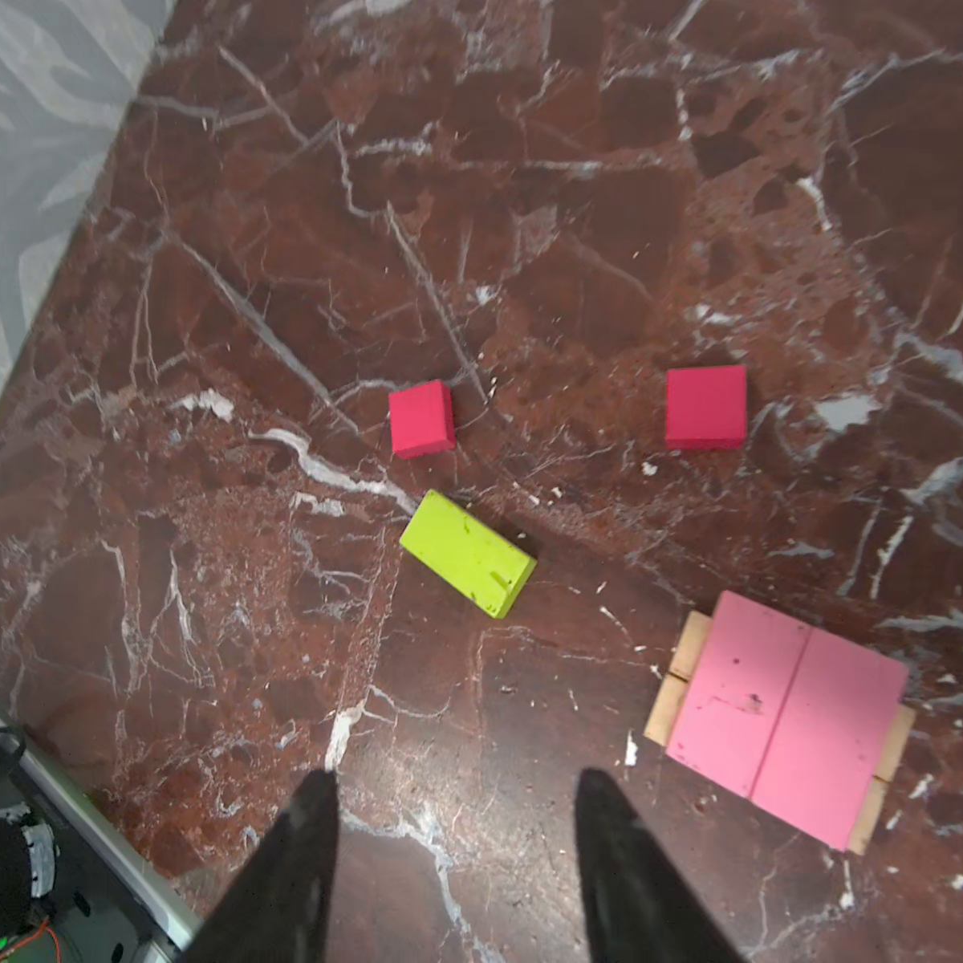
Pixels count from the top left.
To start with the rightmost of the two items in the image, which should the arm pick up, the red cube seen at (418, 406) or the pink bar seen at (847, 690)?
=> The pink bar.
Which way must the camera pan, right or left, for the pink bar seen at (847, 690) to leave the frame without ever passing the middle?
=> Left.
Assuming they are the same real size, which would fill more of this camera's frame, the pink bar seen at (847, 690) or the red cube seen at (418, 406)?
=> The pink bar.
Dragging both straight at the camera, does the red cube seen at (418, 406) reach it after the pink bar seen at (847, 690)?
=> Yes.
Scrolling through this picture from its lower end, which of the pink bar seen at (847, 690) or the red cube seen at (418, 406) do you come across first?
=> The pink bar.
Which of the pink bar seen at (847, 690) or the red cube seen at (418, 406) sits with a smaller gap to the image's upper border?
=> The red cube.
